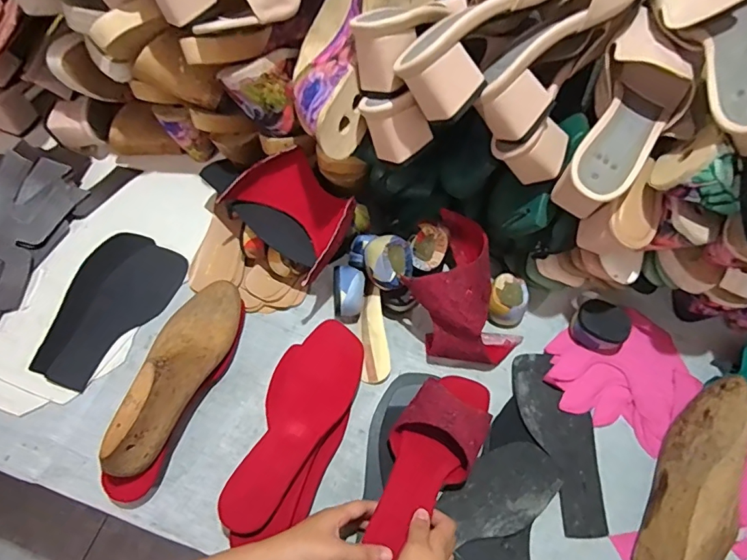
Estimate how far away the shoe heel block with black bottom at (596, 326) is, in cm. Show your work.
Opposite edges: (574, 313), (628, 339)
Actual span ~ 7.2 cm
Span in pixels = sqrt((628 - 574)**2 + (339 - 313)**2) = 60 px
Focal length ~ 480 px
Depth = focal length * actual span / span in pixels = 480 * 7.2 / 60 = 57.6 cm
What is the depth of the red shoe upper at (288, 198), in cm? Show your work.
Opposite edges: (245, 170), (334, 256)
Actual span ~ 14.7 cm
Span in pixels = sqrt((334 - 245)**2 + (256 - 170)**2) = 124 px
Depth = focal length * actual span / span in pixels = 480 * 14.7 / 124 = 56.9 cm
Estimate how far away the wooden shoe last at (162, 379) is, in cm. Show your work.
Opposite edges: (234, 284), (104, 473)
Actual span ~ 24.4 cm
Span in pixels = sqrt((234 - 104)**2 + (473 - 284)**2) = 229 px
Depth = focal length * actual span / span in pixels = 480 * 24.4 / 229 = 51.1 cm
